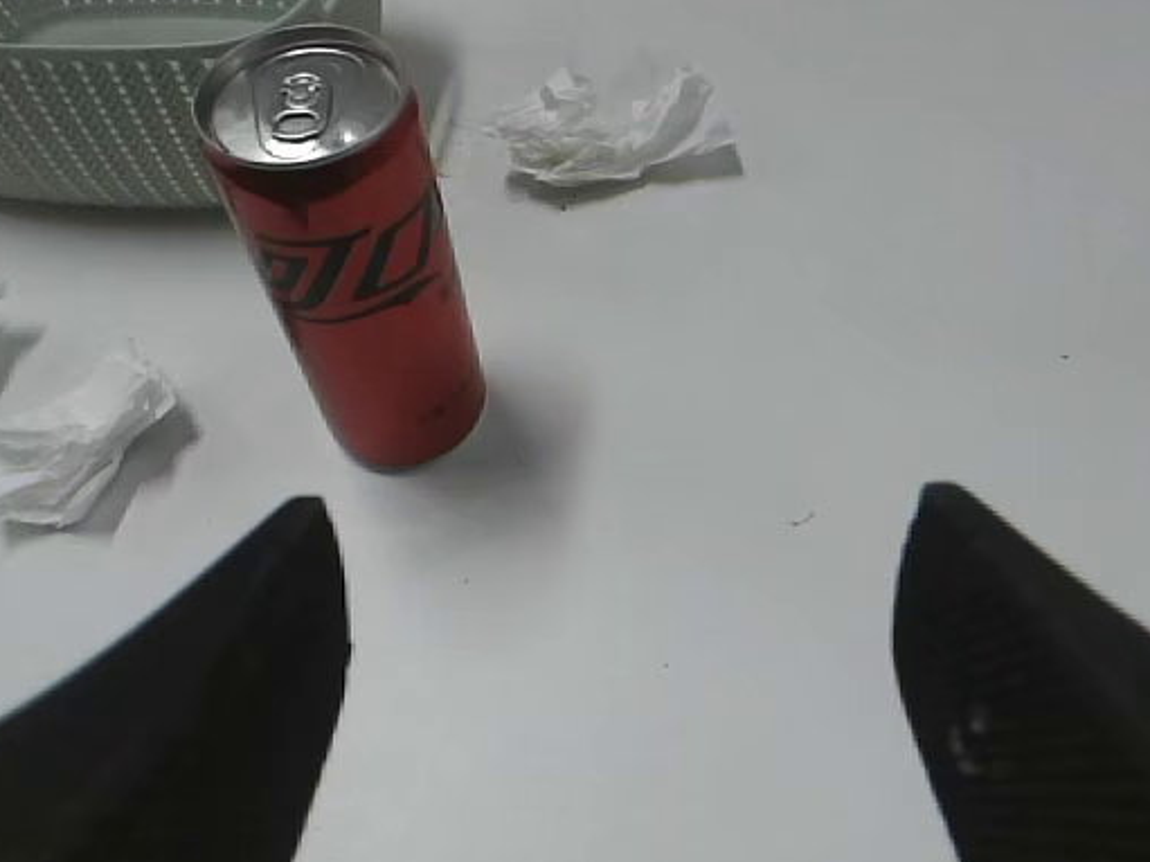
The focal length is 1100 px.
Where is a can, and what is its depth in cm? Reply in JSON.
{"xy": [313, 145], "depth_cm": 27.8}
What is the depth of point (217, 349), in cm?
42.3
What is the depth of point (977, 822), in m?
0.102
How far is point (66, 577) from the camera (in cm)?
36.7
